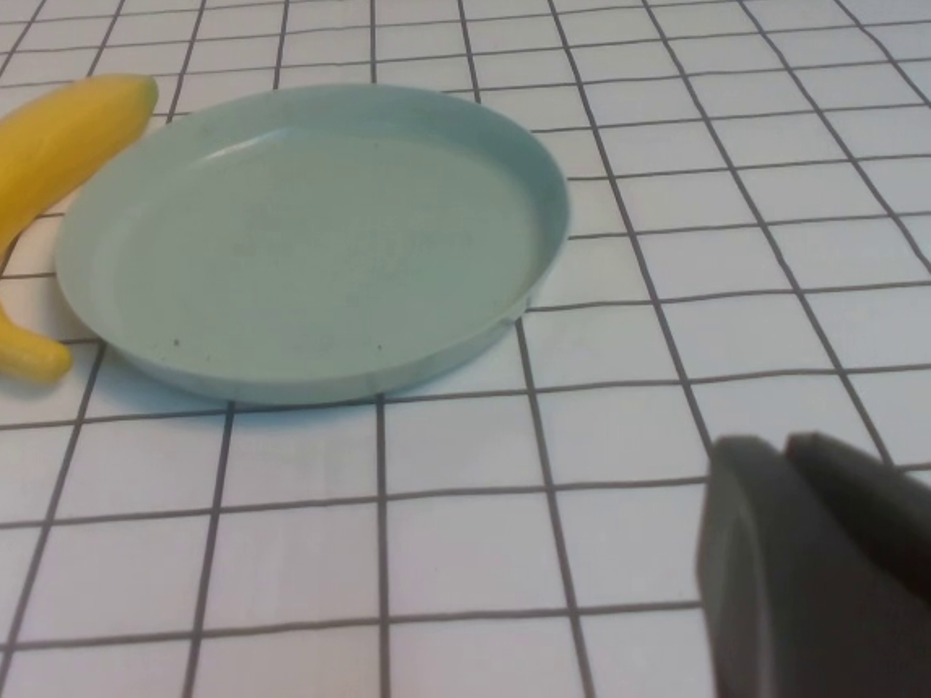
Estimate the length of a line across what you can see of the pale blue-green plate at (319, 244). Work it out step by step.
Actual size ≈ 18.1 cm
Edge pixels: (56, 255), (564, 233)
Size in pixels = √((564 − 56)² + (255 − 233)²) = 508 px
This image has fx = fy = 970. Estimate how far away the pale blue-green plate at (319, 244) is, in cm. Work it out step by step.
Distance = focal length × actual size / size in pixels = 970 × 18.1 / 508 = 34.6 cm
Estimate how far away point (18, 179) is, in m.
0.366
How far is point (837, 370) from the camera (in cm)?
31.8
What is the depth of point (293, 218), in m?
0.383
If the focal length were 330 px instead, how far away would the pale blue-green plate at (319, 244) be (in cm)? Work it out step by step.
Distance = focal length × actual size / size in pixels = 330 × 18.1 / 508 = 11.8 cm
